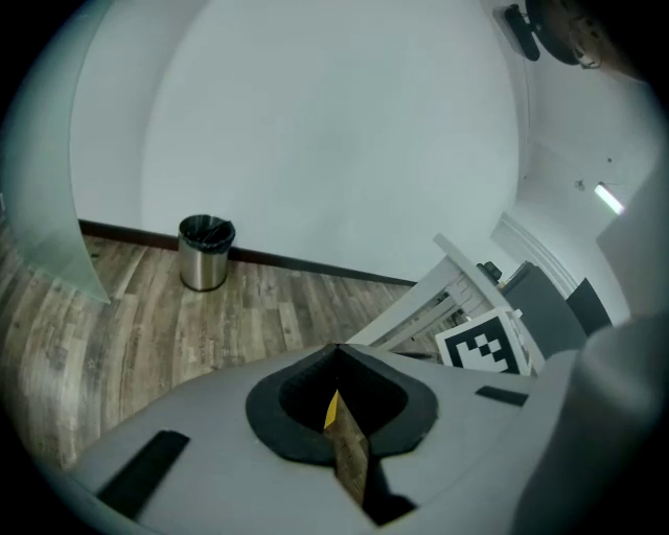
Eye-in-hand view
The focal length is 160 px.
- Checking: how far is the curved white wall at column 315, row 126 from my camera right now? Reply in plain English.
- From the lens, the curved white wall at column 315, row 126 is about 574 millimetres away.
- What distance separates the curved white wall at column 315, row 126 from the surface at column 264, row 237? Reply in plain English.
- The segment joining the curved white wall at column 315, row 126 and the surface at column 264, row 237 has a length of 638 millimetres.
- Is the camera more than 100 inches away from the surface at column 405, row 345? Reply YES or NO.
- NO
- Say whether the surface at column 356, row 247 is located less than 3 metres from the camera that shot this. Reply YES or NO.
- YES
